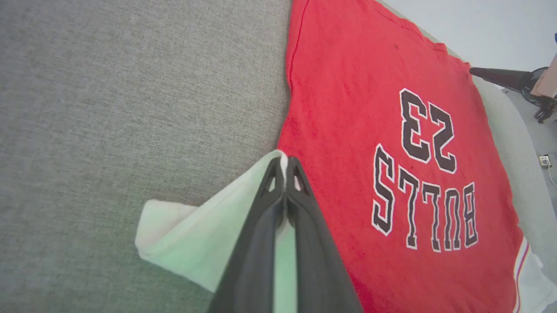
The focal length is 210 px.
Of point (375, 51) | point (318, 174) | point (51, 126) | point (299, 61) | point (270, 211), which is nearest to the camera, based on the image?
point (270, 211)

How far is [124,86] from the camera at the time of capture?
116 millimetres

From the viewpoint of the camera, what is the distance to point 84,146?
0.337ft

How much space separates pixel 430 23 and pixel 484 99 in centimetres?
92.9

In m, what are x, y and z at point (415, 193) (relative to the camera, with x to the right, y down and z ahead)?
(0.122, 0.039, 0.184)

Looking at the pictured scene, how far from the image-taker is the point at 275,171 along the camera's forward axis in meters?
0.092

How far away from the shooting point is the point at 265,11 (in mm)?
175

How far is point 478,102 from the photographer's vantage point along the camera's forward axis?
316 millimetres

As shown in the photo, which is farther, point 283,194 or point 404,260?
point 404,260

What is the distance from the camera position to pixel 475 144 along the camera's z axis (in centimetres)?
26.4

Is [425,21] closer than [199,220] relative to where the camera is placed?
No

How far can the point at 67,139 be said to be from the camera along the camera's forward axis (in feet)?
0.329

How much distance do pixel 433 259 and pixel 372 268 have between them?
0.246 ft

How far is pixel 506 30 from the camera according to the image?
3.145 ft

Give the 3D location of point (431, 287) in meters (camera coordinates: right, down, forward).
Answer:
(0.123, 0.111, 0.163)

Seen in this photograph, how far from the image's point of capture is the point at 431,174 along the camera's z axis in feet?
0.664

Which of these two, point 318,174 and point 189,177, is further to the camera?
point 318,174

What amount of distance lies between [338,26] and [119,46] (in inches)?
7.59

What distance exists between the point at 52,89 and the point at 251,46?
0.393ft

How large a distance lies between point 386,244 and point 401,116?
0.123 metres

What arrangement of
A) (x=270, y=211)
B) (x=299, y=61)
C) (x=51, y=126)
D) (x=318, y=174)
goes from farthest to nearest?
1. (x=299, y=61)
2. (x=318, y=174)
3. (x=51, y=126)
4. (x=270, y=211)

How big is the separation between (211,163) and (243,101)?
0.156 feet

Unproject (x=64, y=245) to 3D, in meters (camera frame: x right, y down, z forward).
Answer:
(-0.097, 0.044, 0.092)
